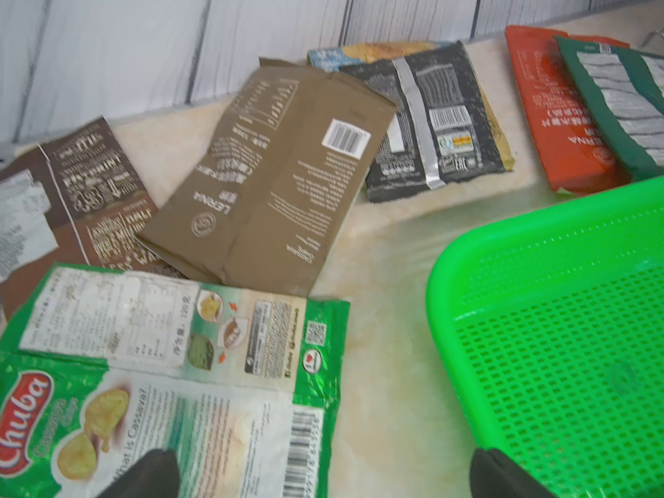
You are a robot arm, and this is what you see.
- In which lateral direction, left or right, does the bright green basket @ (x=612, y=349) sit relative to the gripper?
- right
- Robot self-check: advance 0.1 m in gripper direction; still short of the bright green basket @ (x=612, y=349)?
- yes
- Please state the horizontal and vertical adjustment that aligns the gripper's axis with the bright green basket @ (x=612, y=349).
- right: 0.274 m / down: 0.101 m
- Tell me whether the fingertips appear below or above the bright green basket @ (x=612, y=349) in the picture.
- below
